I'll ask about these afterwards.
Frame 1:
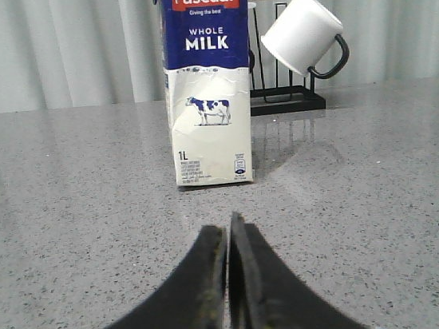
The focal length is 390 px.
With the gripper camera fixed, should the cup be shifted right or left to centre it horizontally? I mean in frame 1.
Left
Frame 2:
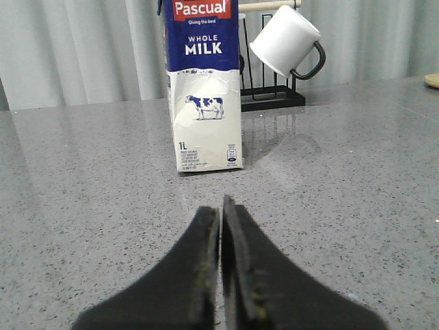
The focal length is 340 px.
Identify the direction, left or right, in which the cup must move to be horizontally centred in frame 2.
Left
